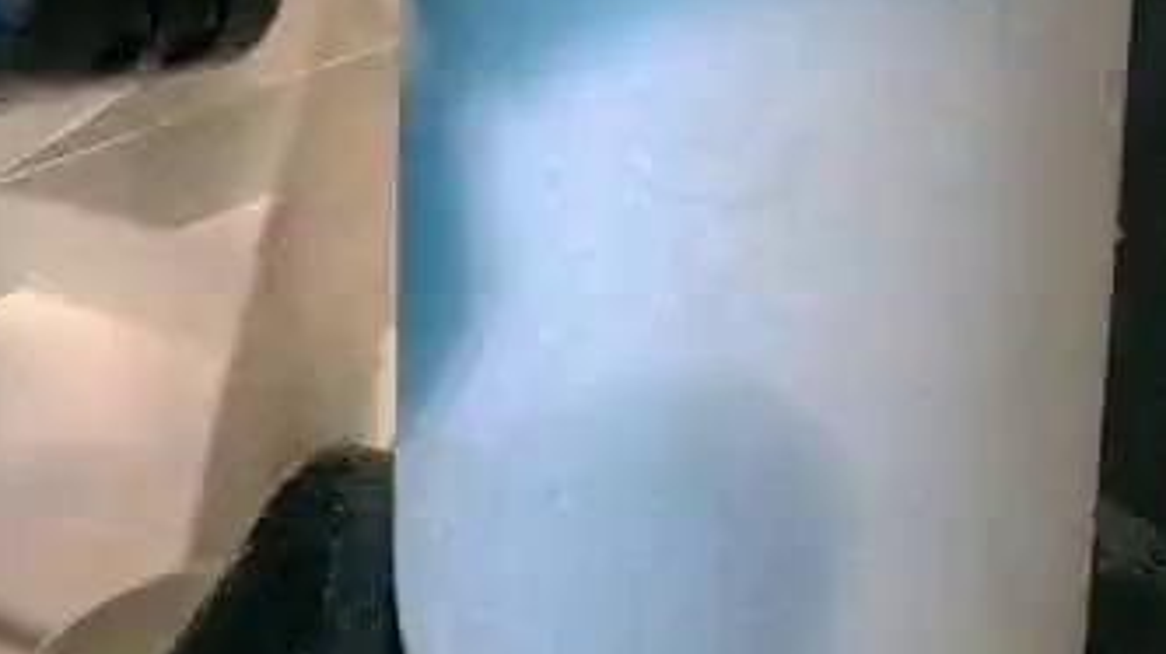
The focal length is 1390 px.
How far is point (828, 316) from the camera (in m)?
0.07
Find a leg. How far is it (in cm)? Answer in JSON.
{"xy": [751, 442], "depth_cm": 7.2}
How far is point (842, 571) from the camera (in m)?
0.07
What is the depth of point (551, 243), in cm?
7.5
